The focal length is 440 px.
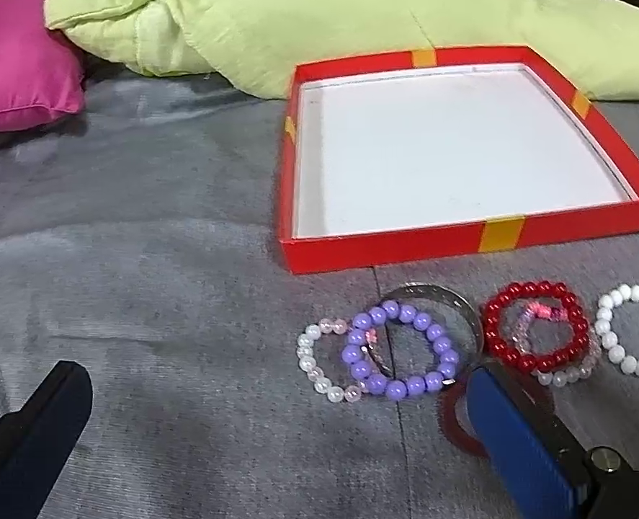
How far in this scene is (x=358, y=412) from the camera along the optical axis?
0.198 metres

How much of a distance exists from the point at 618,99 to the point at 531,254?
346mm

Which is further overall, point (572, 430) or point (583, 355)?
point (583, 355)

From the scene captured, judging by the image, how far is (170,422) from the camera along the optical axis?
0.196m

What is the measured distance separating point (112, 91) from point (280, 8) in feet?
0.806

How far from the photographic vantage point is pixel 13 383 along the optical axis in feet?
0.695

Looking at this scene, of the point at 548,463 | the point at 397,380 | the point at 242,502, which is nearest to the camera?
the point at 548,463

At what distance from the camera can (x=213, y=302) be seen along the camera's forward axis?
256 mm

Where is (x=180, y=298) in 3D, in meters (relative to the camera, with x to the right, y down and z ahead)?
(-0.084, 0.024, 0.260)

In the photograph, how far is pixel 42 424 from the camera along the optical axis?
74 mm

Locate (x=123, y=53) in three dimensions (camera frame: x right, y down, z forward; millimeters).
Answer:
(-224, -239, 437)

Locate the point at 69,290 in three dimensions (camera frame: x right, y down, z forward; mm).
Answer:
(-171, 23, 269)

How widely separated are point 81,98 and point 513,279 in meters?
0.487

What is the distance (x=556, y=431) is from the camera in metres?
0.075

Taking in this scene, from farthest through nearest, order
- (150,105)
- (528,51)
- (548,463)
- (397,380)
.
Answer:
(150,105), (528,51), (397,380), (548,463)

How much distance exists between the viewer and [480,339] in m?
0.218

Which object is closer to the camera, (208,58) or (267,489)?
(267,489)

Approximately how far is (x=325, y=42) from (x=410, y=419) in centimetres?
37.8

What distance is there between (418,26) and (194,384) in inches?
16.06

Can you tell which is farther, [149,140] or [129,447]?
[149,140]

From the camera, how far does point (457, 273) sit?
0.255m

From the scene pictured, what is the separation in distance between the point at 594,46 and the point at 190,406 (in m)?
0.537

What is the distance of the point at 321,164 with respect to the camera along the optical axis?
35.1cm
